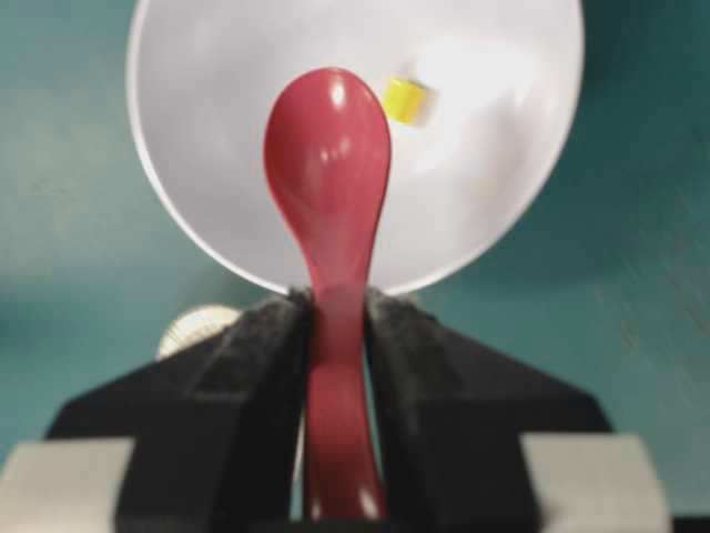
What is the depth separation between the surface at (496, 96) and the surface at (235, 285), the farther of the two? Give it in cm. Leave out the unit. 5.3
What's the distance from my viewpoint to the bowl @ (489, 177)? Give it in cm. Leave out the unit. 24.8
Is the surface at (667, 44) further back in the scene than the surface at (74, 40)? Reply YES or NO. NO
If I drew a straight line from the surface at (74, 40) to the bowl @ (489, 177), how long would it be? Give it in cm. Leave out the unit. 19.5
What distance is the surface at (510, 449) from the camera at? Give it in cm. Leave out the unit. 7.7
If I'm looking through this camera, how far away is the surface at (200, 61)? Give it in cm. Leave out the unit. 26.3
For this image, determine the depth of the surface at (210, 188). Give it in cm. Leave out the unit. 25.7
